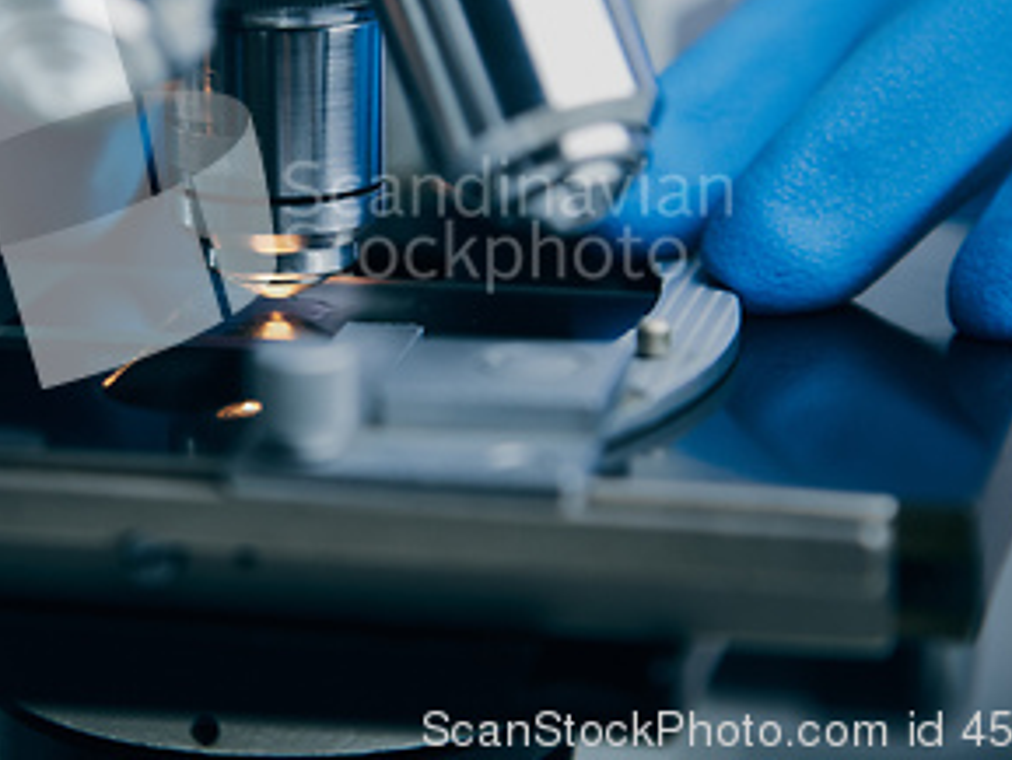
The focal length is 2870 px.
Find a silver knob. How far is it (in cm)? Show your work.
Pixel: (306, 401)
Endpoints: (288, 344), (323, 460)
Apparent span = √((323 − 288)² + (460 − 344)²) = 121 px
True span ≈ 1.0 cm
Depth = focal length × true span / apparent span = 2870 × 1.0 / 121 = 23.7 cm
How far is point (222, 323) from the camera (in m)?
0.300
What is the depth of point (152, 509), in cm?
24.8
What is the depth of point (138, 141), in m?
0.355
